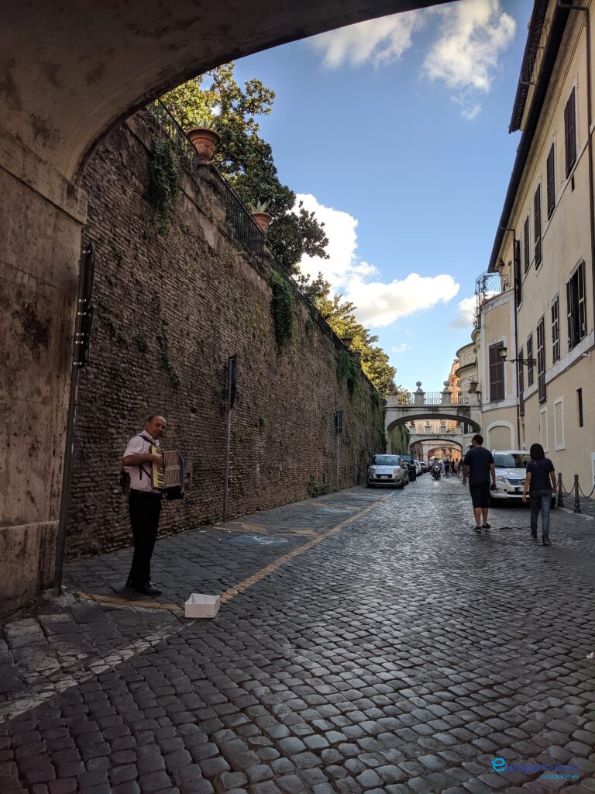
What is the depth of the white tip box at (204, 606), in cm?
484.5
